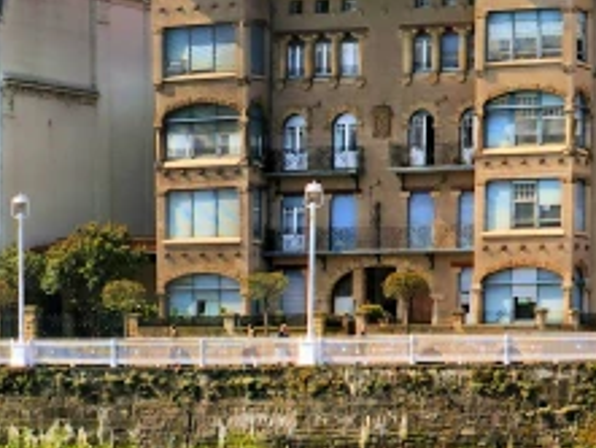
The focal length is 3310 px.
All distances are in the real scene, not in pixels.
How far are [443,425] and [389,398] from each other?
133cm

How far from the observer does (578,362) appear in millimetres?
66295

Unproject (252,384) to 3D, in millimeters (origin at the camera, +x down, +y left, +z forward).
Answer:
(3337, 962, 69067)

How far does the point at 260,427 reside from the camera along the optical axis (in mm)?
68727

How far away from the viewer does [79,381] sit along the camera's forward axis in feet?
233

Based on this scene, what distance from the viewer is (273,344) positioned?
69.9 metres

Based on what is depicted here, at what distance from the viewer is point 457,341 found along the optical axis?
2688 inches

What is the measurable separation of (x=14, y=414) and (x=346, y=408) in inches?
317

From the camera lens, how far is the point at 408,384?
67.6 metres

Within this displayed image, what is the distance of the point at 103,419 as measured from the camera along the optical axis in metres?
70.6

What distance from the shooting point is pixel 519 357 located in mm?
67105

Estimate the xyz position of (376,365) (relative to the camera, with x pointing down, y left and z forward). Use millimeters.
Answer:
(2894, -1589, 68074)

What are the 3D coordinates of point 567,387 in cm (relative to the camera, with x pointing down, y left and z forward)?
(323, -533, 6617)

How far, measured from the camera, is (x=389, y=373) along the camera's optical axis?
67.8 meters
